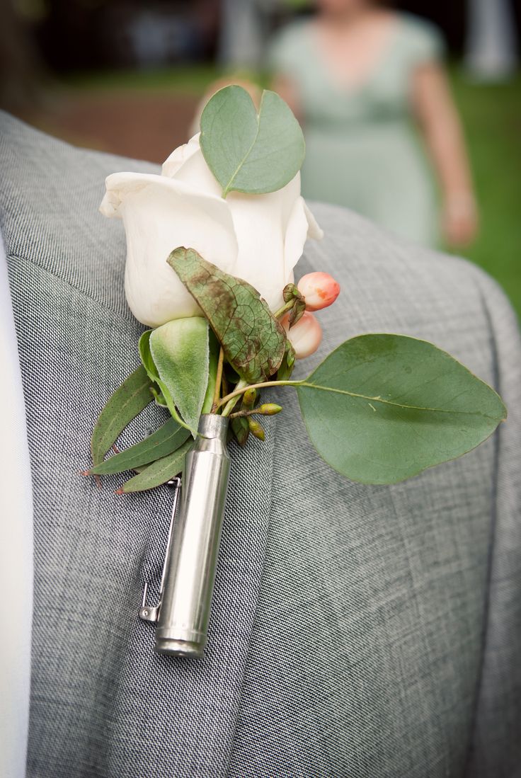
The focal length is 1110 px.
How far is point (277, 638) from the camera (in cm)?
30.7
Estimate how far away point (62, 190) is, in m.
0.337
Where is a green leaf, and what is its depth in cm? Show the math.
Pixel: (394, 408)
Opposite edges: (301, 408), (505, 409)
Size in pixels = sqrt((505 - 301)^2 + (409 - 408)^2) = 204 px
Actual size: about 5.3 cm
Distance from the camera = focal length * actual size / size in pixels = 1110 * 5.3 / 204 = 28.8 cm
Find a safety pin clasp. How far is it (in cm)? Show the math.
Pixel: (155, 610)
Opposite edges: (147, 621), (180, 479)
Size in pixels = sqrt((180 - 147)^2 + (621 - 479)^2) = 146 px
Actual size: about 3.9 cm
Distance from the camera = focal length * actual size / size in pixels = 1110 * 3.9 / 146 = 29.7 cm
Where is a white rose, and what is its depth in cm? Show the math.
Pixel: (205, 230)
Opposite edges: (101, 212), (321, 236)
Size in pixels = sqrt((321 - 101)^2 + (236 - 212)^2) = 221 px
Actual size: about 5.7 cm
Distance from the camera = focal length * actual size / size in pixels = 1110 * 5.7 / 221 = 28.6 cm
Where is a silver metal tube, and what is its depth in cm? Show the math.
Pixel: (195, 544)
Opposite edges: (176, 654), (214, 414)
Size in pixels = sqrt((214 - 176)^2 + (654 - 414)^2) = 243 px
Actual size: about 6.2 cm
Distance from the camera = focal length * actual size / size in pixels = 1110 * 6.2 / 243 = 28.3 cm
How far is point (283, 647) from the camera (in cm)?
30.7
